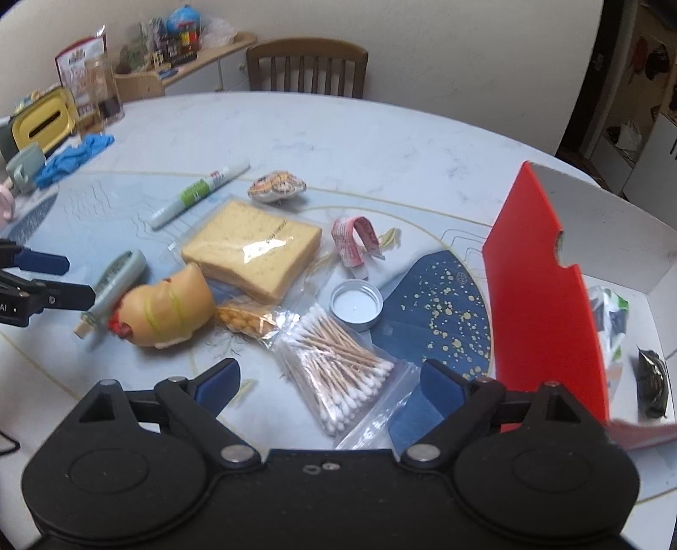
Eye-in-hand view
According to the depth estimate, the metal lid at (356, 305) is 0.244 metres from the camera.
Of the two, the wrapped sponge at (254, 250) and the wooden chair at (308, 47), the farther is the wooden chair.
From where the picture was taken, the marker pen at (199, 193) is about 0.319 metres away.
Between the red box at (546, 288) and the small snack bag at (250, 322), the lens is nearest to the red box.
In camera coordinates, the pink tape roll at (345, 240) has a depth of 0.245 metres.
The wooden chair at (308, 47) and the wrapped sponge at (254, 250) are 1.054 metres apart.
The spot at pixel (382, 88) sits 1.026 metres from the camera.
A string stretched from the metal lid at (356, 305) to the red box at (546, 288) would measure 0.141 metres.
